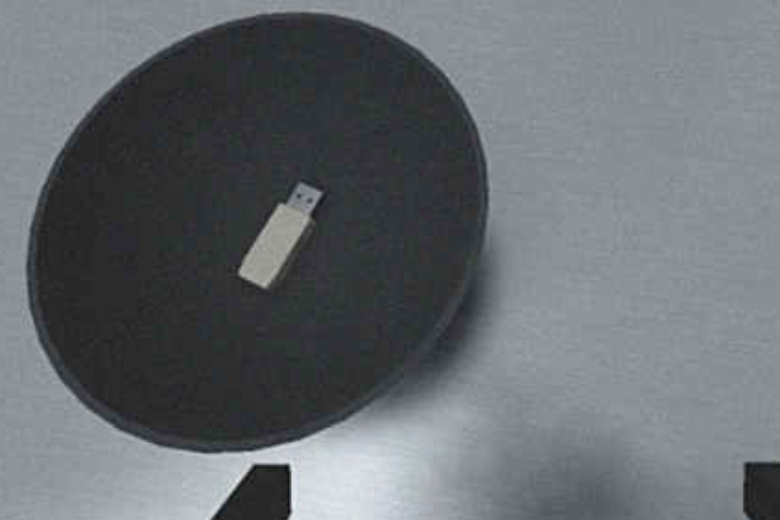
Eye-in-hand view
- Where do I need to move, side to side and up and down, to be pointing at the bowl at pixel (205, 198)? (in cm)
- 12.1cm to the left; 4.6cm up
- does the gripper's pointing line pass within 4.4cm of the plug
Return a boolean.
- false
- Approach-axis distance from fingertips to the plug, please. (in cm)
- 12.2cm
- Where is the spot at pixel (570, 10) relative to my fingertips, in my own frame? (in cm)
- 4.4cm to the right; 13.8cm up; 17.7cm forward
